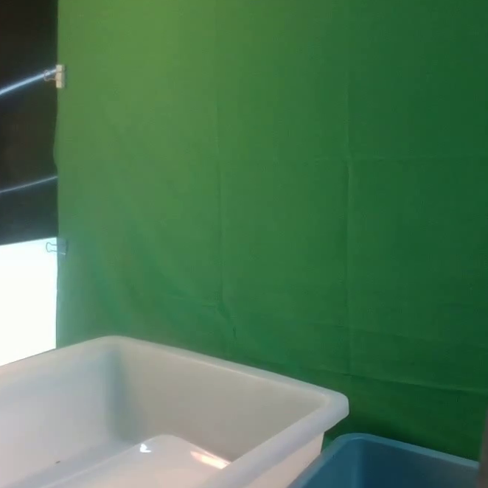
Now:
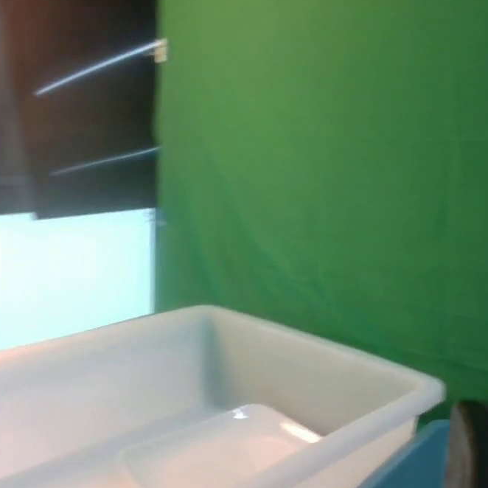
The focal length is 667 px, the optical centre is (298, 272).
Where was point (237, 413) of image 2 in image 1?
[142, 447]
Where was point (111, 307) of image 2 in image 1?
[15, 342]
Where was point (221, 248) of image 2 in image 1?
[125, 276]
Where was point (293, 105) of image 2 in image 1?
[190, 130]
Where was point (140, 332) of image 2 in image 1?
[41, 368]
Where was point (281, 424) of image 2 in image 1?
[191, 453]
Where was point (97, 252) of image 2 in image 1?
out of view
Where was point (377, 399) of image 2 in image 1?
[286, 419]
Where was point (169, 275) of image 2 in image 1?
[72, 306]
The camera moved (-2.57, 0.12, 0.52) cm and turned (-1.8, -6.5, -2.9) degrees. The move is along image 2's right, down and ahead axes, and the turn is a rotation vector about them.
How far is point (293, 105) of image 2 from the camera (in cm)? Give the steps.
Match in image 1: (190, 130)
Lens distortion: small
Without the rotation = (190, 130) rotated by (1.8, 6.5, 2.9) degrees = (274, 106)
Parallax in x = 274 − 293 = -19 px
Pixels from centre = 274 − 298 = -24 px
Depth = (focal length × move right − pixels from centre × move ahead) ÷ parallax = (667 × (-2.57) − (-24) × 0.52) ÷ (-19) = (-1714.19 − (-12.48)) ÷ (-19) = -1701.71 ÷ (-19) = 89.6 cm
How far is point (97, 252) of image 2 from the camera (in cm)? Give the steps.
Match in image 1: out of view, so can't triangulate
Estimated depth ≈ 139.3 cm
